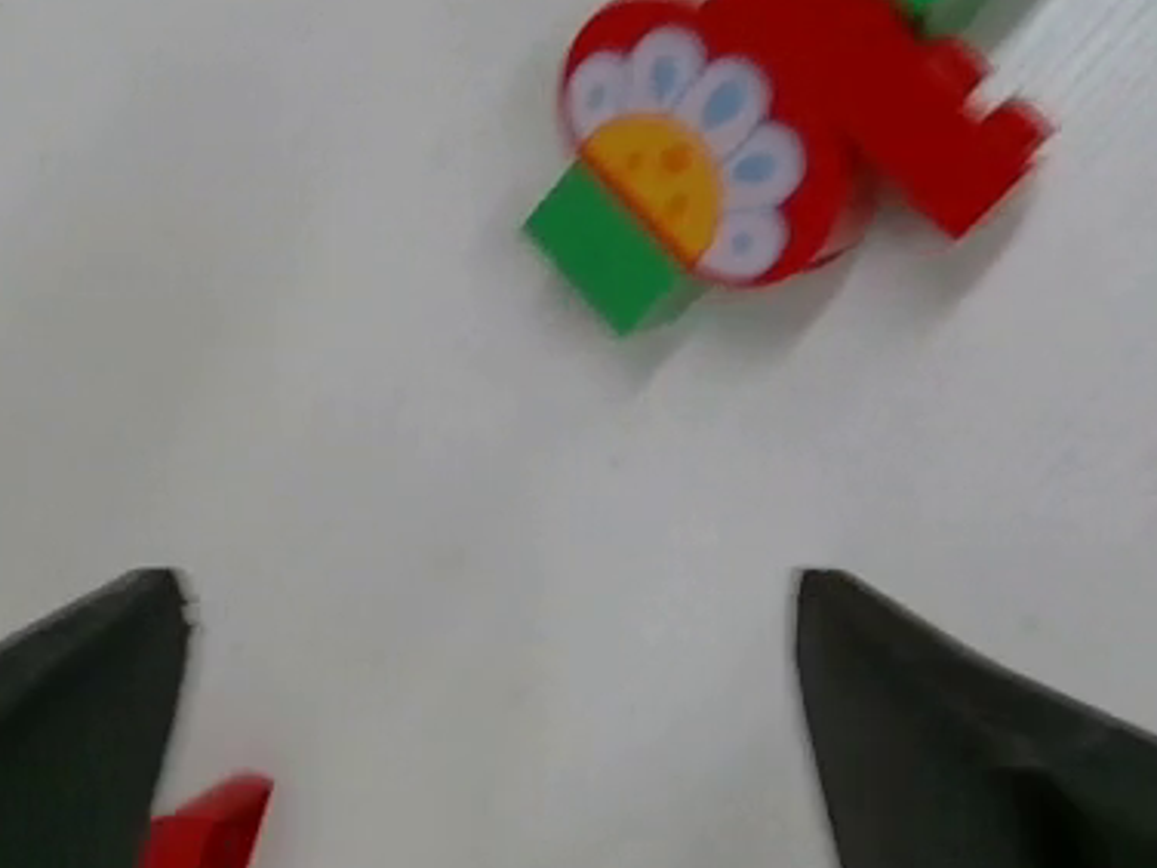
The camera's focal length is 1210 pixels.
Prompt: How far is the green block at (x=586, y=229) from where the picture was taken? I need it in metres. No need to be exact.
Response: 0.24

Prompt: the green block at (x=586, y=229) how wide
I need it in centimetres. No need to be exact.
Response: 2

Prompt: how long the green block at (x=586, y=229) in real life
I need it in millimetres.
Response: 35

